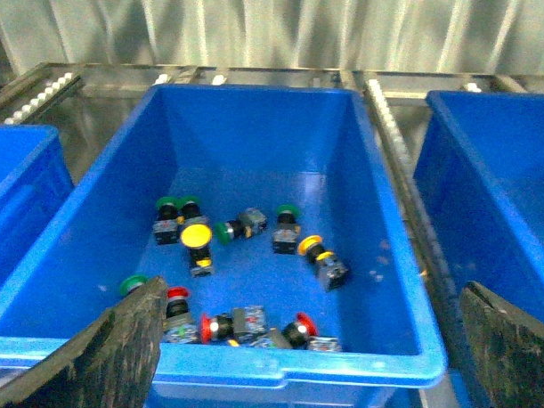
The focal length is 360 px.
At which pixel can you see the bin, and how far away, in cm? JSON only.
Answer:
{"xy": [286, 371], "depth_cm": 23.3}

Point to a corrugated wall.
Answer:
[277,29]

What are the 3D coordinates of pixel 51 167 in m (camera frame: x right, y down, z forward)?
(-0.292, -0.048, 0.471)

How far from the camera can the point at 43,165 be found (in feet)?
1.494

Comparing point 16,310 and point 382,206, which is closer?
point 16,310

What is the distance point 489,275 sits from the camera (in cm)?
39.4

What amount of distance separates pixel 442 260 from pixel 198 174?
0.465m

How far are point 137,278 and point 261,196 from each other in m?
0.268

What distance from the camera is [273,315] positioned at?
1.523 feet

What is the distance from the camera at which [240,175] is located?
713 mm

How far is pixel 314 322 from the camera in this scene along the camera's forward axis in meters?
0.458

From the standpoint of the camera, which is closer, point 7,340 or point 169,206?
point 7,340

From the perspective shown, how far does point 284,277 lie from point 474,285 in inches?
17.02

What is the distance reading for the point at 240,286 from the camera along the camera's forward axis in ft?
1.638

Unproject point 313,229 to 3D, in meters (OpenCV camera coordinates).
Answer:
(0.070, 0.042, 0.595)

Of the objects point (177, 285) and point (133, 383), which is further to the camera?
point (177, 285)

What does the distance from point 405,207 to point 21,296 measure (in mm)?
508

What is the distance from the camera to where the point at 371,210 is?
1.406ft

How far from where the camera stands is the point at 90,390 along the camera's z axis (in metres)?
0.067
